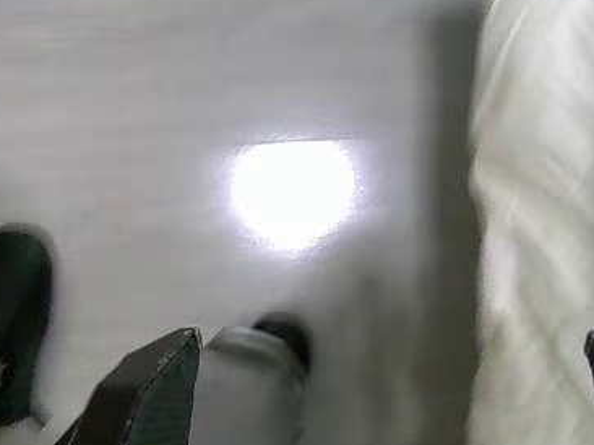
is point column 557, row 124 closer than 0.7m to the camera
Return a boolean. true
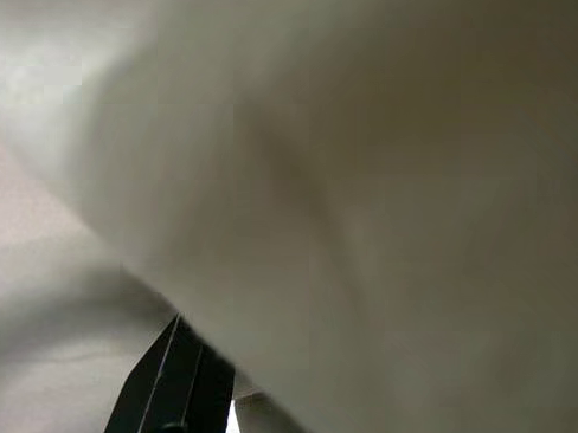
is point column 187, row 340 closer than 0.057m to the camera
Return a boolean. false
